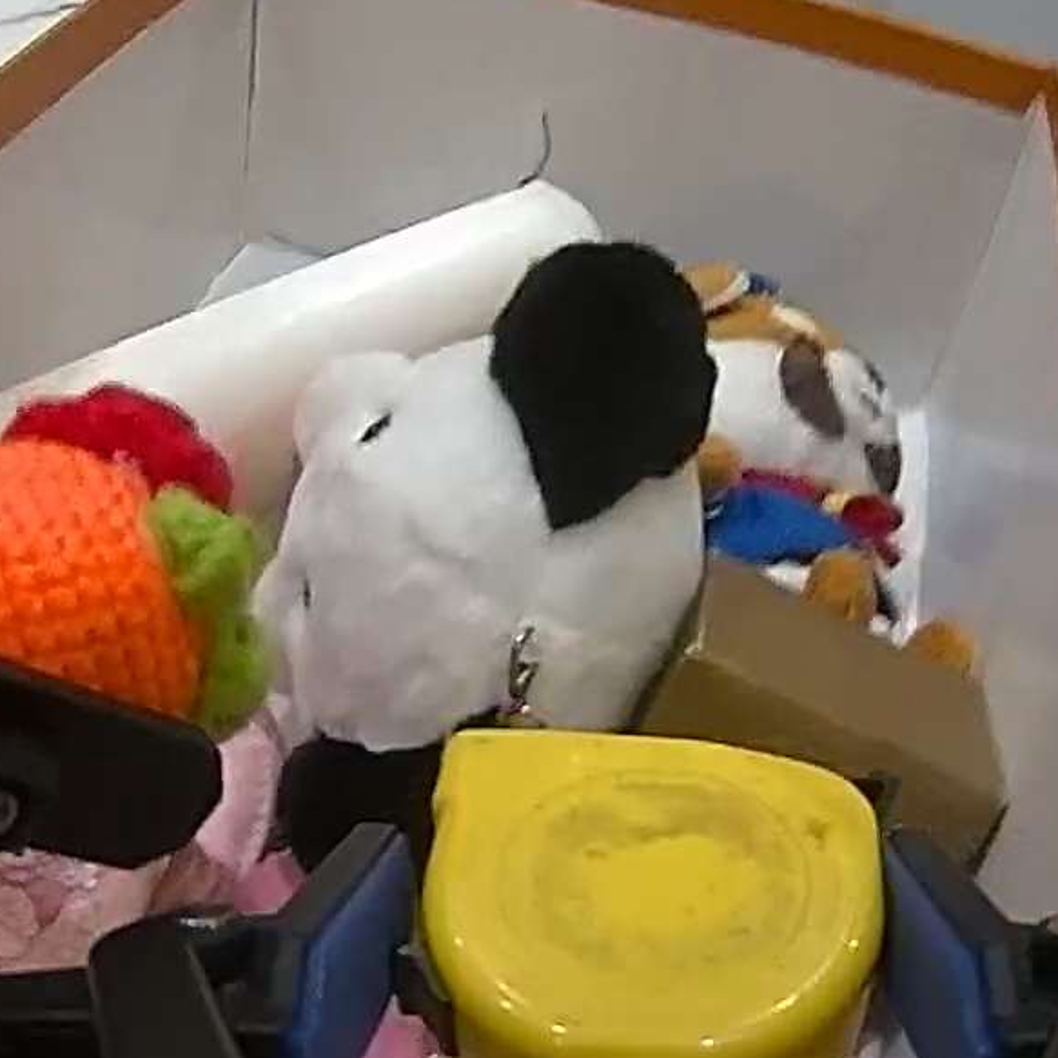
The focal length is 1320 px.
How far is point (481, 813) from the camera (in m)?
0.117
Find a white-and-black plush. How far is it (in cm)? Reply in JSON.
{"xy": [487, 510], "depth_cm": 18.8}
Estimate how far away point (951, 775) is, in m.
0.196
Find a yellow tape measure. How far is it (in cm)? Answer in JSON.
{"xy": [650, 928], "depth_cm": 10.8}
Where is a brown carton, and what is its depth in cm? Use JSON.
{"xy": [832, 712], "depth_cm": 19.7}
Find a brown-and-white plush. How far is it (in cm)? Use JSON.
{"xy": [797, 387], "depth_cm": 28.1}
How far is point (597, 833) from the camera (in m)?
0.116
